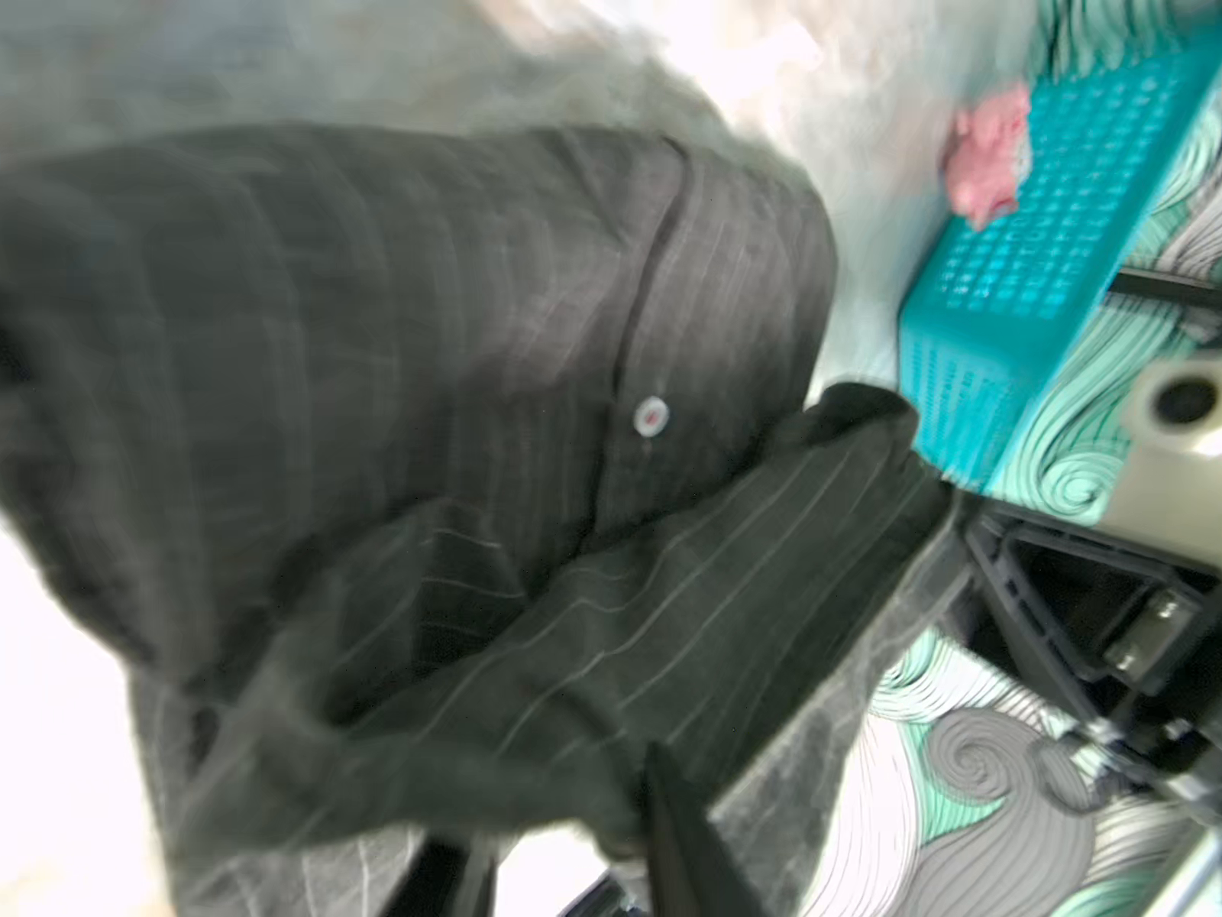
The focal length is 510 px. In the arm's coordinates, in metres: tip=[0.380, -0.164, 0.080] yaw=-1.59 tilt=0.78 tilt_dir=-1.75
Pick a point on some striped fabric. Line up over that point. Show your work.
Striped fabric: at (302, 354)
Where the gripper would land: (565, 767)
Offset right in the image ≈ -0.010 m
Offset up in the image ≈ 0.063 m
Image right, in the arm's axes = (cos(yaw), sin(yaw)) = (cos(-1.59), sin(-1.59)) = (-0.019, -1.000)
Image up, in the arm's axes = (-sin(yaw), cos(yaw)) = (1.000, -0.019)
Move = offset right * image right + offset up * image up = -0.010 * (-0.019, -1.000) + 0.063 * (1.000, -0.019) = (0.063, 0.009) m
Target = tip + move = (0.380, -0.164) + (0.063, 0.009) = (0.443, -0.155) m
Length of the move = sqrt(0.063^2 + 0.009^2) = 0.064 m
Lined up before the move (within 0.02 m)? 0.064 >= 0.02, so no
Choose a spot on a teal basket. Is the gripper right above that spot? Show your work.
Teal basket: at (1010, 288)
Where the gripper would land: (565, 767)
Offset right in the image ≈ 0.432 m
Offset up in the image ≈ 0.000 m
Image right, in the arm's axes = (cos(yaw), sin(yaw)) = (cos(-1.59), sin(-1.59)) = (-0.019, -1.000)
Image up, in the arm's axes = (-sin(yaw), cos(yaw)) = (1.000, -0.019)
Move = offset right * image right + offset up * image up = 0.432 * (-0.019, -1.000) + 0.000 * (1.000, -0.019) = (-0.008, -0.432) m
Target = tip + move = (0.380, -0.164) + (-0.008, -0.432) = (0.372, -0.596) m
Length of the move = sqrt((-0.008)^2 + (-0.432)^2) = 0.432 m
Lined up (within 0.02 m)? 0.432 >= 0.02, so no
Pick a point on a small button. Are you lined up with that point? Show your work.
Small button: at (653, 412)
Where the gripper would land: (565, 767)
Offset right in the image ≈ 0.089 m
Offset up in the image ≈ 0.018 m
Image right, in the arm's axes = (cos(yaw), sin(yaw)) = (cos(-1.59), sin(-1.59)) = (-0.019, -1.000)
Image up, in the arm's axes = (-sin(yaw), cos(yaw)) = (1.000, -0.019)
Move = offset right * image right + offset up * image up = 0.089 * (-0.019, -1.000) + 0.018 * (1.000, -0.019) = (0.016, -0.089) m
Target = tip + move = (0.380, -0.164) + (0.016, -0.089) = (0.396, -0.253) m
Length of the move = sqrt(0.016^2 + (-0.089)^2) = 0.090 m
Lined up (within 0.02 m)? 0.090 >= 0.02, so no
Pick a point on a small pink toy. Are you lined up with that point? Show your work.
Small pink toy: at (989, 157)
Where the gripper would land: (565, 767)
Offset right in the image ≈ 0.399 m
Offset up in the image ≈ 0.074 m
Image right, in the arm's axes = (cos(yaw), sin(yaw)) = (cos(-1.59), sin(-1.59)) = (-0.019, -1.000)
Image up, in the arm's axes = (-sin(yaw), cos(yaw)) = (1.000, -0.019)
Move = offset right * image right + offset up * image up = 0.399 * (-0.019, -1.000) + 0.074 * (1.000, -0.019) = (0.066, -0.400) m
Target = tip + move = (0.380, -0.164) + (0.066, -0.400) = (0.446, -0.564) m
Length of the move = sqrt(0.066^2 + (-0.400)^2) = 0.405 m
Lined up (within 0.02 m)? 0.405 >= 0.02, so no
